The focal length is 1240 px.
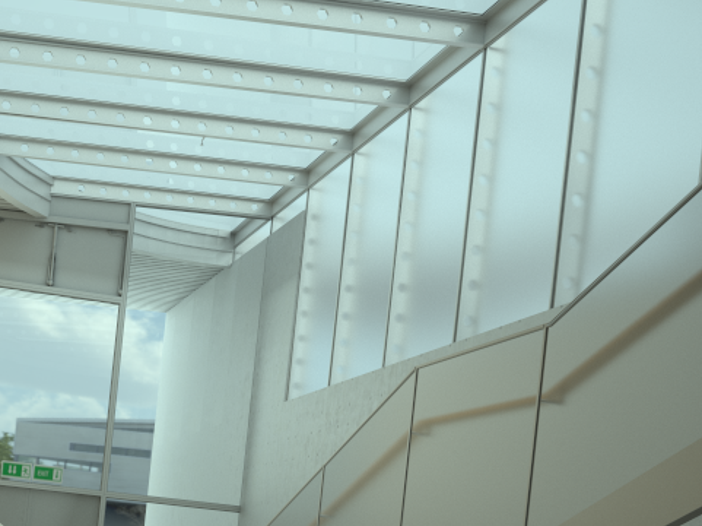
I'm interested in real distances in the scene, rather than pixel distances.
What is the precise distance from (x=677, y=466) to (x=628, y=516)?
1.11 ft

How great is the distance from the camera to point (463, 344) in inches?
418

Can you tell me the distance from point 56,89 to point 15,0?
2.33 metres

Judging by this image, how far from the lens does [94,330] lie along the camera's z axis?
54.9 ft

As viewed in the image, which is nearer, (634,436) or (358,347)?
(634,436)

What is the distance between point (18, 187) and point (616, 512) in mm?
12359

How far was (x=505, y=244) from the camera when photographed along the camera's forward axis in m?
10.3

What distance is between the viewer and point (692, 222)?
16.0 ft

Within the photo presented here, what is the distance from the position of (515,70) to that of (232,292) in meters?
7.50

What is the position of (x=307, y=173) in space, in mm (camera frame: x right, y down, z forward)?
(-569, -1067, 16283)

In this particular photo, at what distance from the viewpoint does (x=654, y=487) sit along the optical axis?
15.3ft

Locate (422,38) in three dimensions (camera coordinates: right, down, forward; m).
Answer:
(0.56, -1.79, 11.31)

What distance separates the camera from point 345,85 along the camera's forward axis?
42.3ft

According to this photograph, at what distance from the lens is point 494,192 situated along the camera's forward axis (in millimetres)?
10716

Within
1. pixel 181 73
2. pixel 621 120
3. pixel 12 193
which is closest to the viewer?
pixel 621 120

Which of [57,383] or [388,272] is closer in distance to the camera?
[388,272]

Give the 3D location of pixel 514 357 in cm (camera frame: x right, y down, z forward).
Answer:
(77, 45, 605)

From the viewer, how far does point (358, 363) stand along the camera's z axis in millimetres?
13225

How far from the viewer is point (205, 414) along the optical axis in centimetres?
1699

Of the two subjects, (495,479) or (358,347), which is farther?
(358,347)

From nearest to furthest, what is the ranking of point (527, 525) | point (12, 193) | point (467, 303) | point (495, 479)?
point (527, 525) < point (495, 479) < point (467, 303) < point (12, 193)

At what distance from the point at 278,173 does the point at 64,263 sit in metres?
3.15

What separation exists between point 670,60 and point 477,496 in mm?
3572
